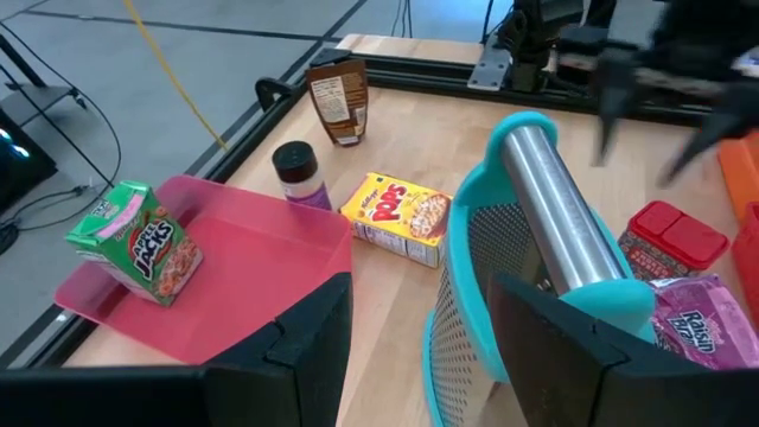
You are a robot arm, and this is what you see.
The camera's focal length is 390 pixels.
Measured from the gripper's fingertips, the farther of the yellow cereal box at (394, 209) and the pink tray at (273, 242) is the pink tray.
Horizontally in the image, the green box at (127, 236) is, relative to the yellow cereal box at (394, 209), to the left.
